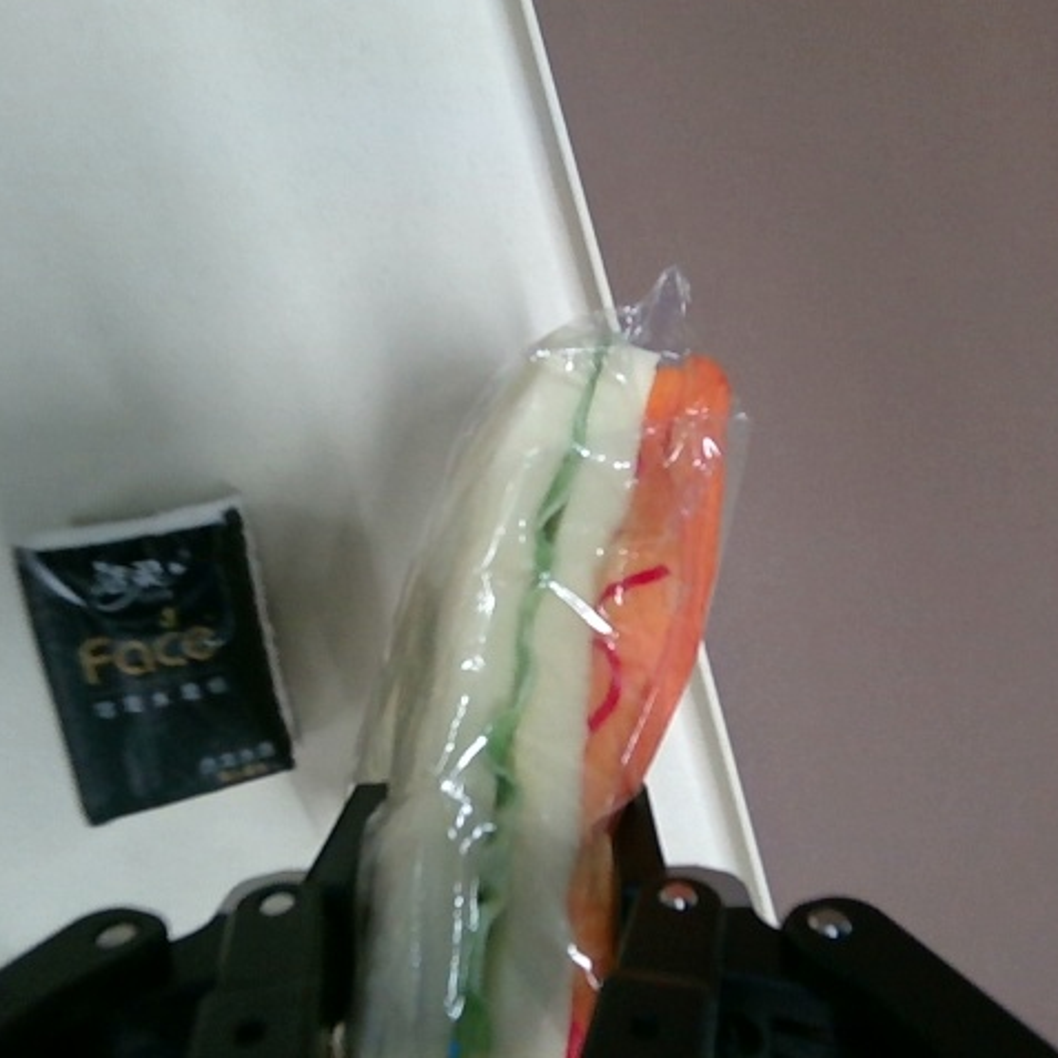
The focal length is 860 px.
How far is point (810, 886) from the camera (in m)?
0.302
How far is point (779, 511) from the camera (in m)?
0.289
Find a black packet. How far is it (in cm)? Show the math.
Pixel: (147, 613)
Edges: (125, 522), (193, 795)
Size in the image = √((193 - 125)² + (795 - 522)²) = 281 px
Real size ≈ 7.2 cm
Depth = focal length × real size / size in the image = 860 × 7.2 / 281 = 22.0 cm
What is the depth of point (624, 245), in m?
0.270
